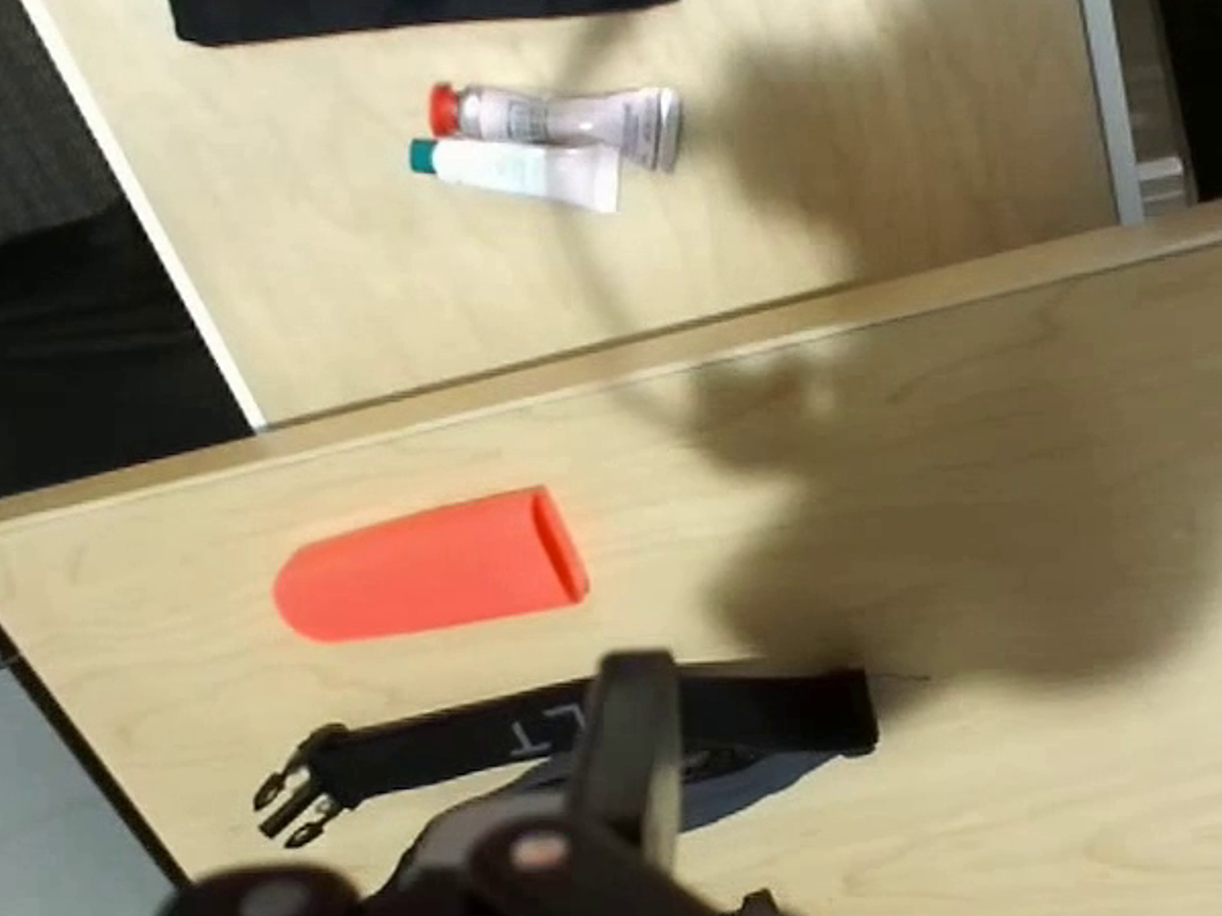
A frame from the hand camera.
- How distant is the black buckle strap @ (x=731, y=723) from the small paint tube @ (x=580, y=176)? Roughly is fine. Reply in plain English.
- Best guess: 19 centimeters.
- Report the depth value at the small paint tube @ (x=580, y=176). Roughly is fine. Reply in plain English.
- It's 50 centimeters away.
